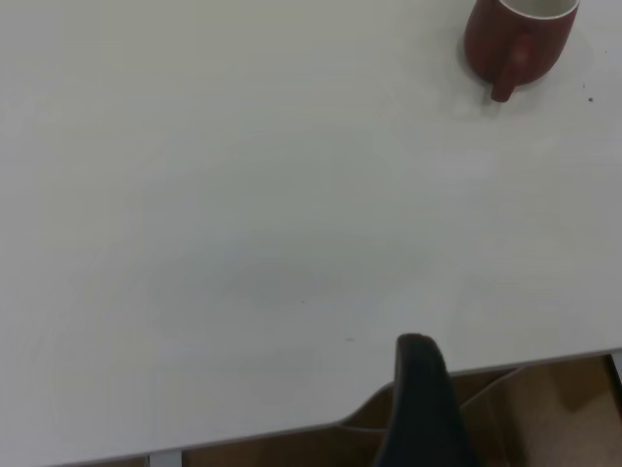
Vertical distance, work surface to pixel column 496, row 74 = 21 mm
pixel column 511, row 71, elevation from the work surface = 48 mm
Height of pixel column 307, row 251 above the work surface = 0 mm
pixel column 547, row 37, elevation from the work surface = 72 mm
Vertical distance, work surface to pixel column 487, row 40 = 49 mm
